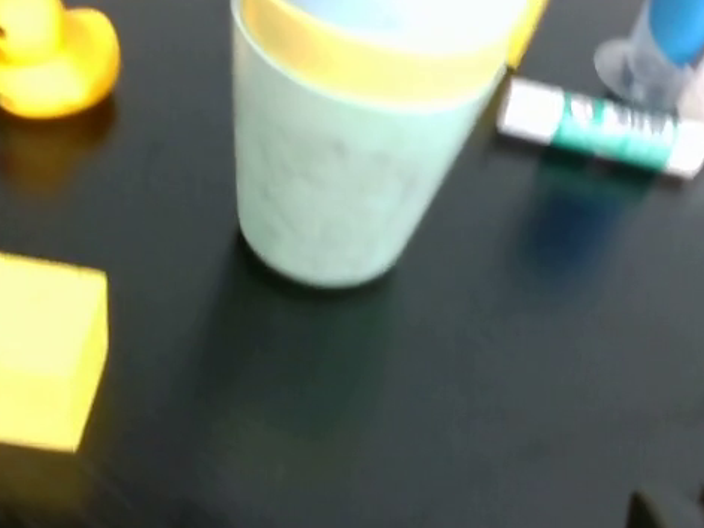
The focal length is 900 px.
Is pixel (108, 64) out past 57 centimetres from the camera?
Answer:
No
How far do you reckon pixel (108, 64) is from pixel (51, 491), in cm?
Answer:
My estimate is 14.9 centimetres.
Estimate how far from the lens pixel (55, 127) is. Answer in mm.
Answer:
The camera is 284 millimetres from pixel (55, 127).
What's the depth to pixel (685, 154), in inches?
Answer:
12.7 inches, roughly.
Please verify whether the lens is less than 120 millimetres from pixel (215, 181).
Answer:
No
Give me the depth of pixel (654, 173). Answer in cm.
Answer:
Somewhere near 32.4 centimetres.
